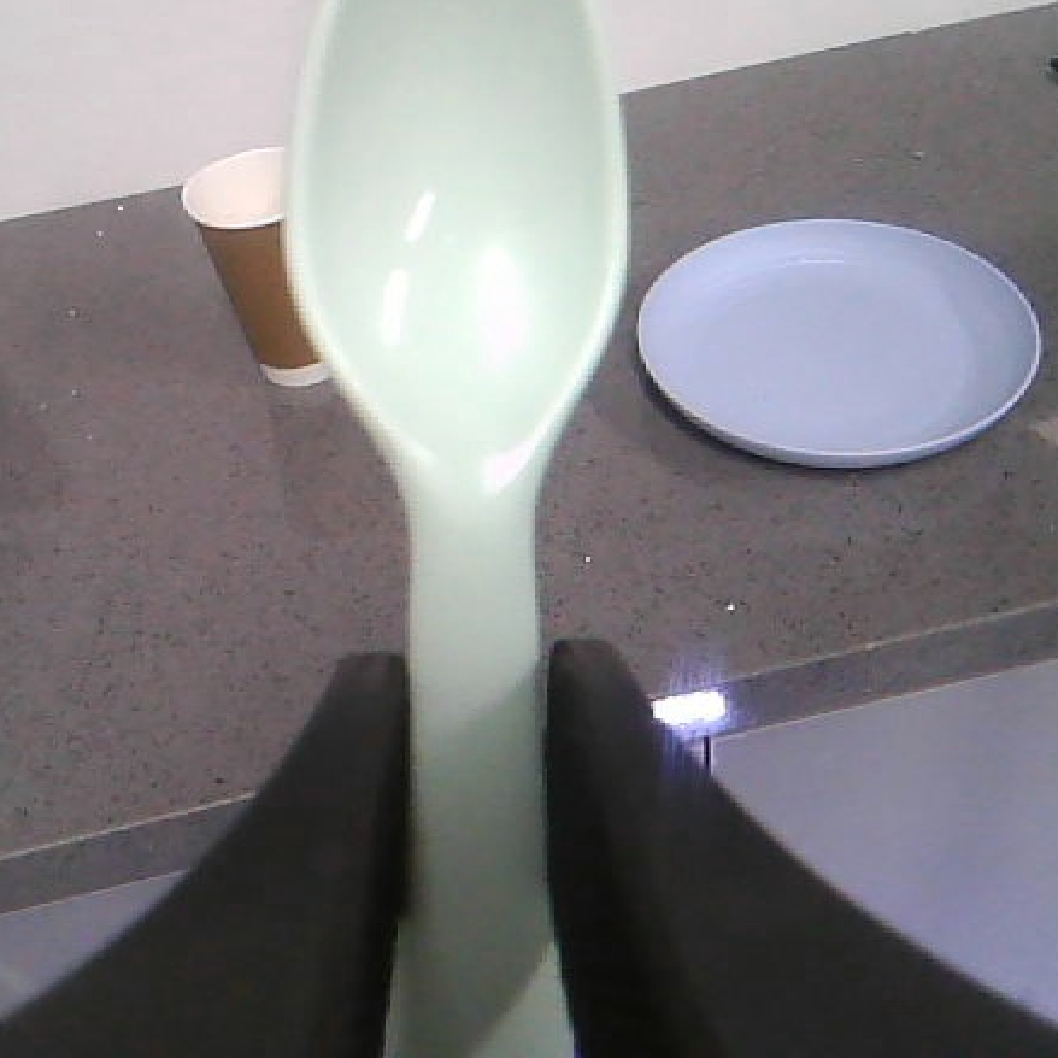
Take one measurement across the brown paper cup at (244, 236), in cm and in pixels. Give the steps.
Physical span ≈ 14.1 cm
Edges: (229, 158), (273, 382)
Span in pixels = √((273 - 229)² + (382 - 158)²) = 228 px
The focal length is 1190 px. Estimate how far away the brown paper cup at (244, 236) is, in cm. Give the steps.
Distance from the camera = focal length × physical span / span in pixels = 1190 × 14.1 / 228 = 73.6 cm
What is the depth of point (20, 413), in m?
0.774
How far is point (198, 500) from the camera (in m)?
0.692
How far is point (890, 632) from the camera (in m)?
0.562
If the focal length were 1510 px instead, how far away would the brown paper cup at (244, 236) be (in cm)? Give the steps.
Distance from the camera = focal length × physical span / span in pixels = 1510 × 14.1 / 228 = 93.4 cm
